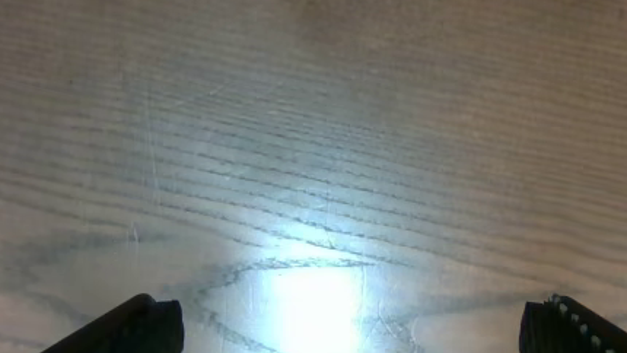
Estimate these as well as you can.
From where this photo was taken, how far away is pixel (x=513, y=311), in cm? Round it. 26 centimetres
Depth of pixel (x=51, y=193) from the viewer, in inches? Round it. 9 inches
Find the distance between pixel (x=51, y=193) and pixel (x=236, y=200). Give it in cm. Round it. 9 centimetres
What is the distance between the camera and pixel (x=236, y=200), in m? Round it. 0.24 metres
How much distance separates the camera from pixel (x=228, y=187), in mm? 235 millimetres
